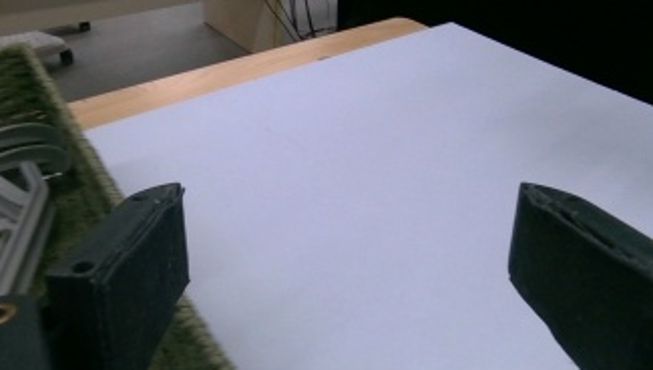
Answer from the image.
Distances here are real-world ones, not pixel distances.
pixel 491,196 distance from pixel 527,165 - 7 cm.
farther from camera (pixel 350,17 vs pixel 334,85) - Pixel 350,17.
pixel 551,53 depth estimate - 103 cm.
